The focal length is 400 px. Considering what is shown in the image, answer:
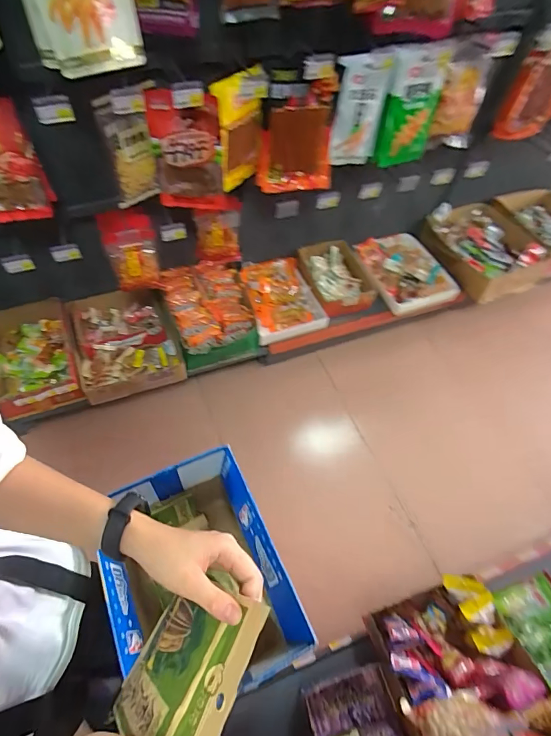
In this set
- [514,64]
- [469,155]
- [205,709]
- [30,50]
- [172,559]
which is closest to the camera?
[205,709]

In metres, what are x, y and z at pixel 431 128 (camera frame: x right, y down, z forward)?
(0.451, -0.688, 1.282)

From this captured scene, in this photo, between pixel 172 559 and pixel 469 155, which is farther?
pixel 469 155

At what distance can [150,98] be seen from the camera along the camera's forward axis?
0.934 metres

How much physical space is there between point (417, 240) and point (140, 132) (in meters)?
1.181

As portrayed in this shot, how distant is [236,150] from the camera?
1158 mm

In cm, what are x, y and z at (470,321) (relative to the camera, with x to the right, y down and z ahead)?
(89.9, -19.5, 195.1)

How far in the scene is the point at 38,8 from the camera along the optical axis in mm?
748

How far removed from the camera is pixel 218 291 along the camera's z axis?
56.29 inches

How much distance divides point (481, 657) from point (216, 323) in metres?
1.129

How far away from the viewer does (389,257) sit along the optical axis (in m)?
1.692

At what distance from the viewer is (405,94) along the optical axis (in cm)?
110.9

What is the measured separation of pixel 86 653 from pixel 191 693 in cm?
34.0

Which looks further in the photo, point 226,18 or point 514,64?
point 514,64

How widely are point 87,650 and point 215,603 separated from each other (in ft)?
1.187

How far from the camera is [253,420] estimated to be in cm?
226.6

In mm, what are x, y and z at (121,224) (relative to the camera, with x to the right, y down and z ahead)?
(-453, -403, 1175)

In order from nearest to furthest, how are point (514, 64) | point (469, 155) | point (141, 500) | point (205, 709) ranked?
point (205, 709), point (141, 500), point (514, 64), point (469, 155)

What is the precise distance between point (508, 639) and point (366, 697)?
346 mm

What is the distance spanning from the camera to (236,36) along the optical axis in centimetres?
99.5

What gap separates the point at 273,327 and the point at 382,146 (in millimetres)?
617

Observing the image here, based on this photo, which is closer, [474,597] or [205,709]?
[205,709]

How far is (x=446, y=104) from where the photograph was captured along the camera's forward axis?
1207 mm
